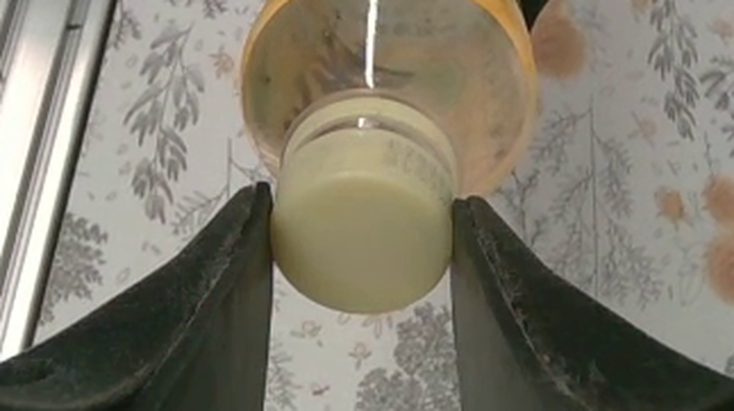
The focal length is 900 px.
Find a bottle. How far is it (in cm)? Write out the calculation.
Pixel: (387, 91)
Endpoints: (242, 82), (530, 46)
Span in the image = √((530 - 242)² + (82 - 46)²) = 290 px
True span ≈ 5.7 cm
Depth = focal length · true span / span in the image = 900 · 5.7 / 290 = 17.7 cm
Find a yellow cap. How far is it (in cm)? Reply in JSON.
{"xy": [367, 171], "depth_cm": 13.8}
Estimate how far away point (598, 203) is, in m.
0.519
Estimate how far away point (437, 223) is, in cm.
14.2
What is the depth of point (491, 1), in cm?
17.1
